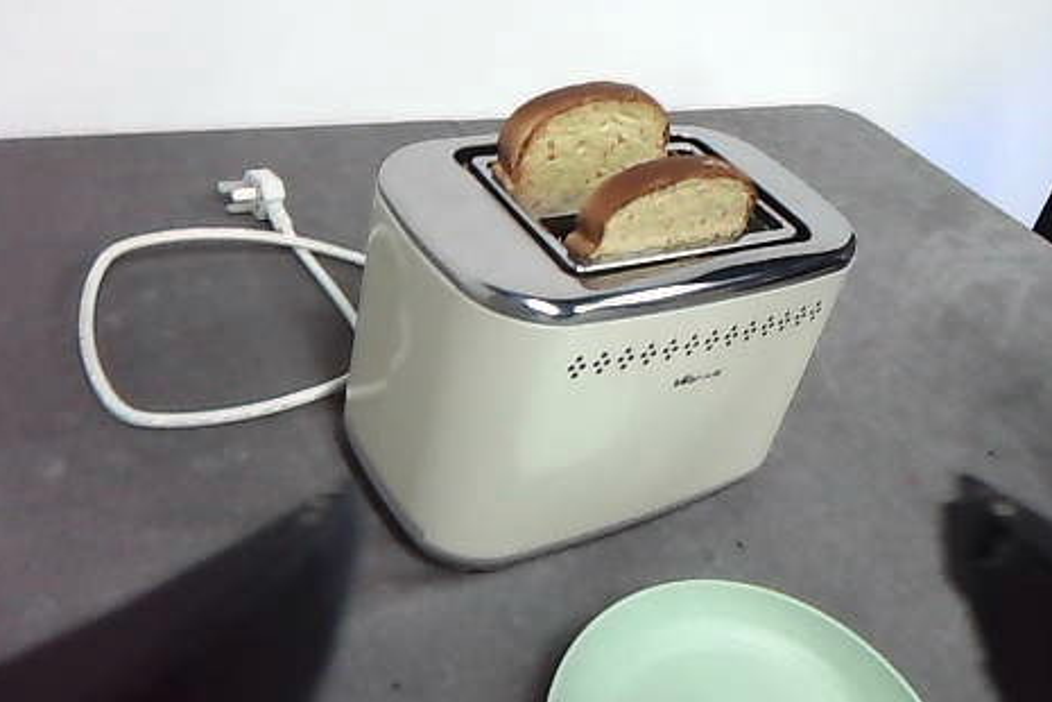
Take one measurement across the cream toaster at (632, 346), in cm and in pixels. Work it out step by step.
Actual size ~ 24.7 cm
Endpoints: (353, 357), (815, 339)
Size in pixels = sqrt((815 - 353)**2 + (357 - 339)**2) = 462 px
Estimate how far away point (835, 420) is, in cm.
73.1
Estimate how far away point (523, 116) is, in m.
0.504
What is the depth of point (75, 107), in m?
0.770
